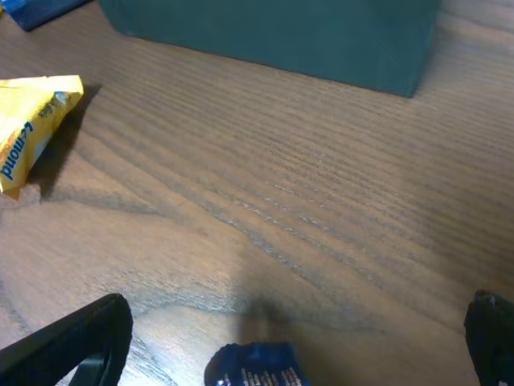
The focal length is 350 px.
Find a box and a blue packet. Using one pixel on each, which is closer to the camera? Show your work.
Box: pixel (276, 39), depth ≈ 18.4 cm
Blue packet: pixel (256, 368), depth ≈ 11.8 cm
Depths: 11.8 < 18.4
Closer to the camera: blue packet
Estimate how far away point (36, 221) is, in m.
0.172
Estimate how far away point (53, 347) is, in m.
0.067
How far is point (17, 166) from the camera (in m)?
0.169
